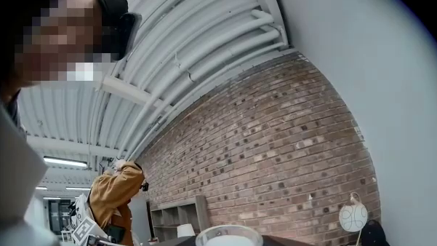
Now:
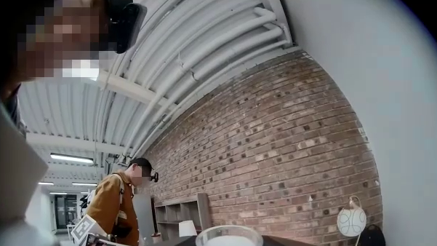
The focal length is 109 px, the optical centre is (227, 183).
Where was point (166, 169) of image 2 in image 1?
[162, 172]
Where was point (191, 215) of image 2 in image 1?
[189, 219]
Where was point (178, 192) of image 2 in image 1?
[175, 195]
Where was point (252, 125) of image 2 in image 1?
[250, 126]
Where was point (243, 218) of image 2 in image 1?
[243, 220]
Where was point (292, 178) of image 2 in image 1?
[291, 178]
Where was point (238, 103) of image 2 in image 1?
[235, 104]
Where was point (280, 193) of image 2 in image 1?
[280, 192]
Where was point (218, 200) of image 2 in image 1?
[217, 202]
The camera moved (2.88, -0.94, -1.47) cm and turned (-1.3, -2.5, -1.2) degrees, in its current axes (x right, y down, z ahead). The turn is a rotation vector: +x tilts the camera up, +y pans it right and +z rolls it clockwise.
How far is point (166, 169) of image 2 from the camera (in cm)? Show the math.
Match in image 1: (162, 172)
Lens distortion: too large to triangulate
Estimated depth ≈ 150.8 cm
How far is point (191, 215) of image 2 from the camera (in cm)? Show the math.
Match in image 1: (189, 219)
Lens distortion: small
Corrected for the turn = (189, 219) rotated by (1.3, 2.5, 1.2) degrees = (194, 215)
Disparity in x = 194 - 191 = 3 px, too small to triangulate
Estimated depth ≈ 112.9 cm
